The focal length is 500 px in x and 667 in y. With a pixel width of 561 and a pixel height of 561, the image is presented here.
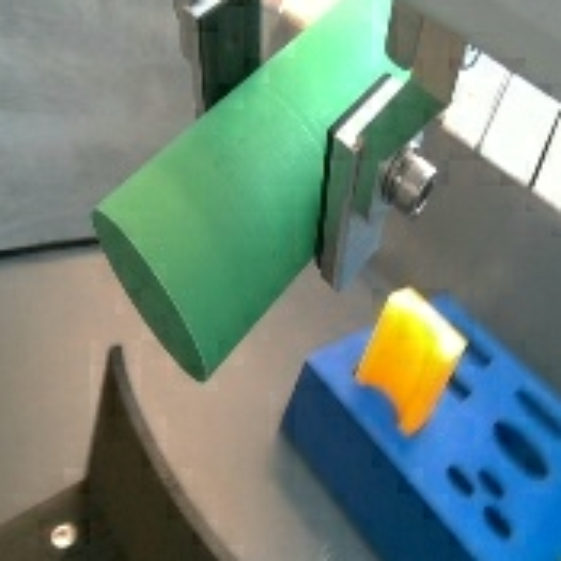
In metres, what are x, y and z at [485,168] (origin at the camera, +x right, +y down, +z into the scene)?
(0.221, -0.091, 0.547)

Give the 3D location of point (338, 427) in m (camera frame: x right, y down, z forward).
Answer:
(0.037, 0.072, 0.327)

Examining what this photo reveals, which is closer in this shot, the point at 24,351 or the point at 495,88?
the point at 24,351

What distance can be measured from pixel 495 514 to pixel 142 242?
0.286 metres

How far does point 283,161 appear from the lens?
0.390 feet

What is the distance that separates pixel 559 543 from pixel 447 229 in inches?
12.02

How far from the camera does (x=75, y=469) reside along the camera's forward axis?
271 millimetres

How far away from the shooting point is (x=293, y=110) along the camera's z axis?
0.407 ft

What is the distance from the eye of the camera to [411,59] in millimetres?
109

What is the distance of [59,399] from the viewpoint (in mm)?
298

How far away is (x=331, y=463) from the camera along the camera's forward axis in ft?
1.091

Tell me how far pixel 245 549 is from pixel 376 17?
0.224 metres

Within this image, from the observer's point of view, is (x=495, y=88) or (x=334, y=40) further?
(x=495, y=88)

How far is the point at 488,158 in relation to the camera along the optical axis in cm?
54.7

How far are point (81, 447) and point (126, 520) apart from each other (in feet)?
0.206

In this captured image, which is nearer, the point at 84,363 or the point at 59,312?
the point at 84,363

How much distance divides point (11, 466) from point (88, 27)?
30.8 centimetres

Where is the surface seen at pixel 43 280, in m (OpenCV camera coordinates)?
(-0.176, 0.000, 0.362)

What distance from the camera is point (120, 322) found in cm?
36.7

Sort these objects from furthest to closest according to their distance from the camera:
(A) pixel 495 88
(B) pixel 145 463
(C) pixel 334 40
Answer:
(A) pixel 495 88 → (B) pixel 145 463 → (C) pixel 334 40

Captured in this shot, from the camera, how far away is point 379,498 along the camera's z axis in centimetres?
31.1

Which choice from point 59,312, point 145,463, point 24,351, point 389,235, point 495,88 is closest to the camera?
point 145,463

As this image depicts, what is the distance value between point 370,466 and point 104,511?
0.159m
